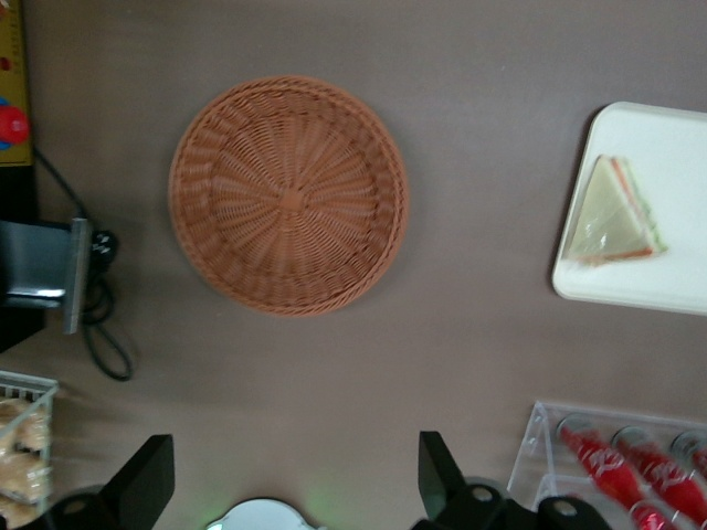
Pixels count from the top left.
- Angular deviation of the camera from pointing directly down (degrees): 15°
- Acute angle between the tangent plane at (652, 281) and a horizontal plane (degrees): 0°
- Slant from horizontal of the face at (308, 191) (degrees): 1°
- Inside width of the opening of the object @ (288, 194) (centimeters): 27 centimeters
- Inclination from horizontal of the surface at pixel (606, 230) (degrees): 1°
